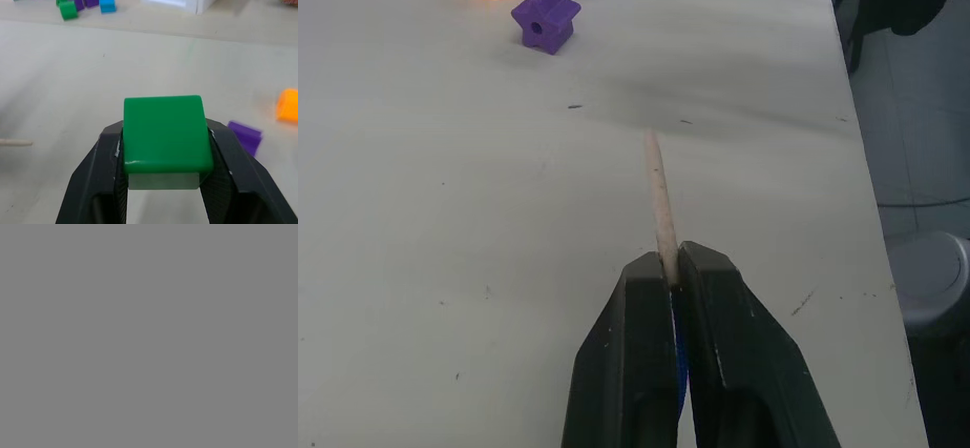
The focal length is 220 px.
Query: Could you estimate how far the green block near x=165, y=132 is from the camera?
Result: about 2.9 inches
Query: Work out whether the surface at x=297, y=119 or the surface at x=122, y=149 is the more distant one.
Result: the surface at x=297, y=119
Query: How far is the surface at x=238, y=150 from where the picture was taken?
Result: about 2.6 inches
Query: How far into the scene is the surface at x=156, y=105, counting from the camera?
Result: about 3.1 inches
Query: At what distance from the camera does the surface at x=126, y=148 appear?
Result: about 2.9 inches
